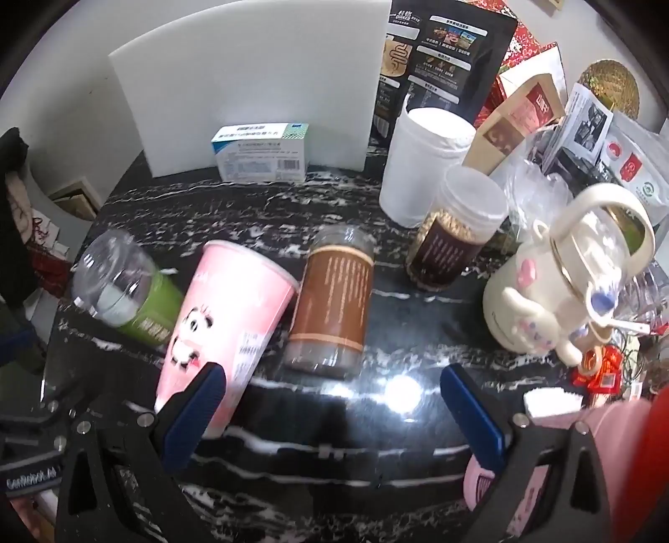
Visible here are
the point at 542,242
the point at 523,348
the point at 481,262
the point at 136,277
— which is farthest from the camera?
the point at 481,262

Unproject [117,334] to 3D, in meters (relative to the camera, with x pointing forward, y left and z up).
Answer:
(0.215, 0.247, -0.053)

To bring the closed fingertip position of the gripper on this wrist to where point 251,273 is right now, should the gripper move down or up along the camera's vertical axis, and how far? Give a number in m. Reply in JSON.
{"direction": "up", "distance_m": 0.046}

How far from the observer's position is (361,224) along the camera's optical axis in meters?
0.292

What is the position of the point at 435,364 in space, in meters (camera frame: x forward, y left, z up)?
(0.223, -0.098, -0.072)

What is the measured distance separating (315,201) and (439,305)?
190 mm

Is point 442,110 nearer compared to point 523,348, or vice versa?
point 523,348

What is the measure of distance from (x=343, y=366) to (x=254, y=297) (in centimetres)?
7.7

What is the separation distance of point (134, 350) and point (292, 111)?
33.1 cm

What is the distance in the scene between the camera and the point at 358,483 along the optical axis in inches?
6.79

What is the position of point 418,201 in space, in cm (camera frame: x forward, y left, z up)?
(25.8, -9.4, 9.5)

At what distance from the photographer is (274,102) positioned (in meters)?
0.246

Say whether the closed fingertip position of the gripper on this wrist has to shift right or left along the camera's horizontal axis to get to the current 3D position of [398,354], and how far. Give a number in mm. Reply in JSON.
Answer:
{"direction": "right", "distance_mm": 60}

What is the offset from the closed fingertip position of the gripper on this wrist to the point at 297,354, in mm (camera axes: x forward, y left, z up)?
(44, 26, -9)

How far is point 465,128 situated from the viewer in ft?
0.630

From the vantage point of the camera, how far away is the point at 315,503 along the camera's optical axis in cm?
16.3

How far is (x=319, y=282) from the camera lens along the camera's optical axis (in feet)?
0.624

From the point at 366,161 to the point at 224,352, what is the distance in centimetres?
32.6

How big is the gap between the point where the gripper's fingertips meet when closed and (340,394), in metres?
0.097

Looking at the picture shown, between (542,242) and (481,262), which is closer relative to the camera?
(542,242)

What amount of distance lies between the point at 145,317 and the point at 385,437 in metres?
0.213

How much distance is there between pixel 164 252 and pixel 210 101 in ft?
0.666

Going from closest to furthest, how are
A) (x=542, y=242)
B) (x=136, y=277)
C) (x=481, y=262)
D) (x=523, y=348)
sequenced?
(x=136, y=277)
(x=542, y=242)
(x=523, y=348)
(x=481, y=262)

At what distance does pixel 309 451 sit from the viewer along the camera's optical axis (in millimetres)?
185

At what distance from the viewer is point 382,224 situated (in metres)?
0.293

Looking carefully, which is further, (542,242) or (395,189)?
(395,189)

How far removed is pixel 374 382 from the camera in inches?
8.44
